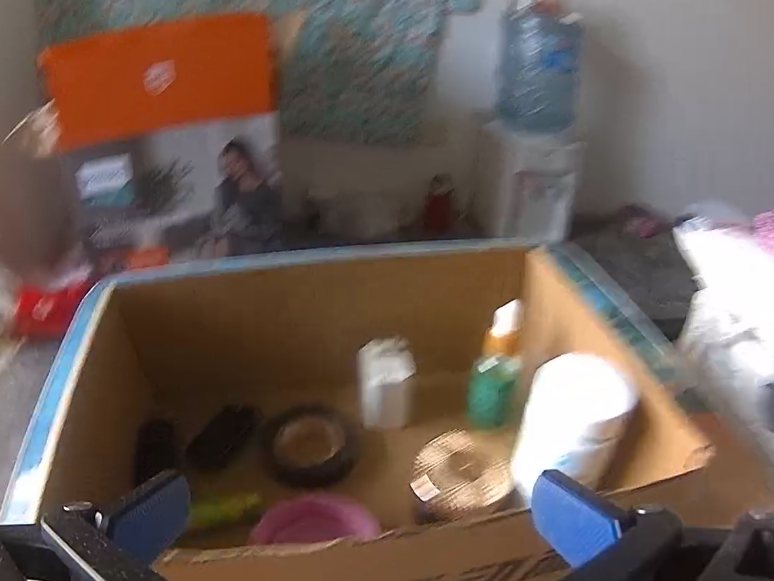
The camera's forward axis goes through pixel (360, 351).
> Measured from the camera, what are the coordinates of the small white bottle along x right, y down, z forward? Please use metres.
0.017, 0.021, 0.362
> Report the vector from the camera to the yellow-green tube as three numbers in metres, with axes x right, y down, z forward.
-0.086, 0.096, 0.313
